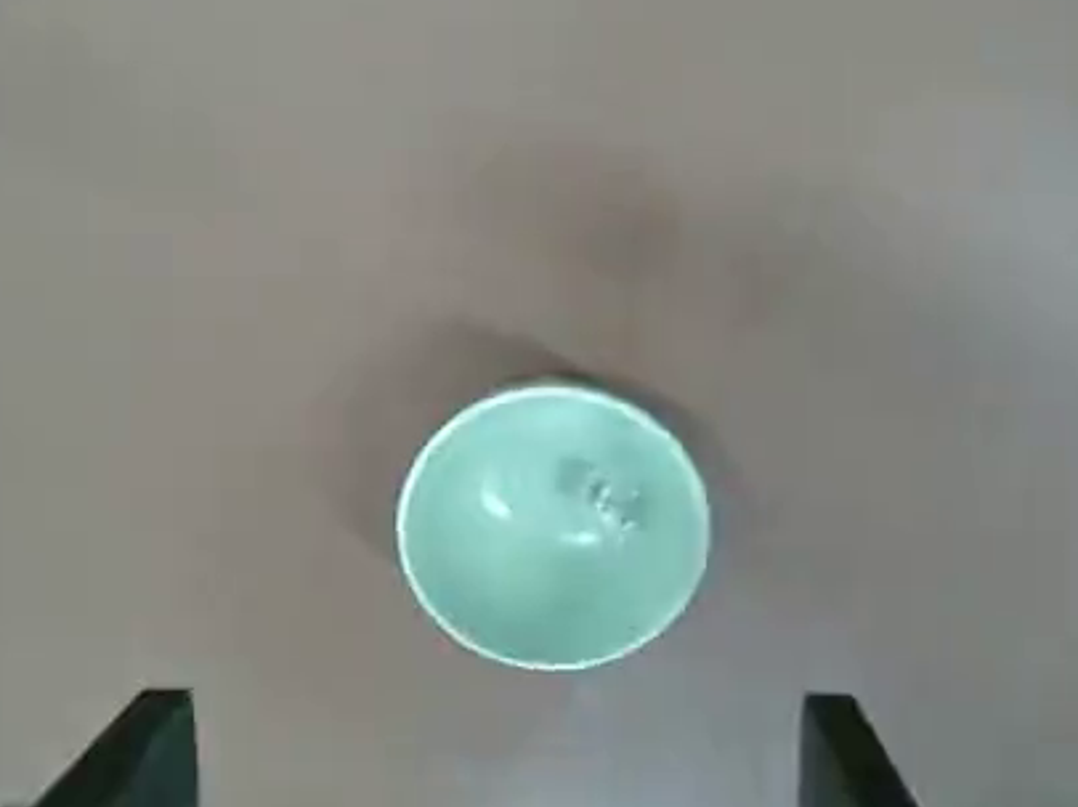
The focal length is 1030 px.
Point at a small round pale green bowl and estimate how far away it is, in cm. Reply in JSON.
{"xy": [556, 526], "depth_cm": 44.5}
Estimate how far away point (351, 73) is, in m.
0.405
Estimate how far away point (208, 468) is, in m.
0.453
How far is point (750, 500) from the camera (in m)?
0.456
